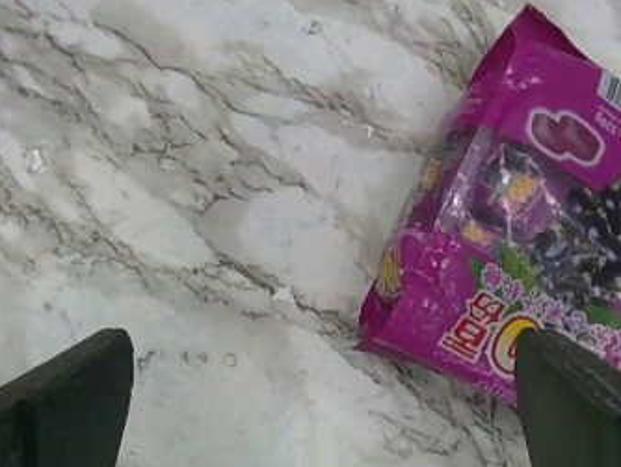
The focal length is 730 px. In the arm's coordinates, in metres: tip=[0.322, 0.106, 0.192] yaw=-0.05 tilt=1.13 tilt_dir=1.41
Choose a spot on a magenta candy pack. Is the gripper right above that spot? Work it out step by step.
Magenta candy pack: at (573, 211)
Where the gripper would land: (239, 389)
Error right in the picture ≈ 0.130 m
Error up in the picture ≈ 0.070 m
Picture right, in the arm's axes = (cos(yaw), sin(yaw)) = (cos(-0.05), sin(-0.05)) = (0.999, -0.050)
Picture up, in the arm's axes = (-sin(yaw), cos(yaw)) = (0.050, 0.999)
Move = error right × picture right + error up × picture up = 0.130 × (0.999, -0.050) + 0.070 × (0.050, 0.999) = (0.133, 0.063) m
New position = tip + move = (0.322, 0.106) + (0.133, 0.063) = (0.455, 0.169) m
Length of the move = √(0.133² + 0.063²) = 0.147 m
Lined up (within 0.02 m)? 0.147 ≥ 0.02, so no
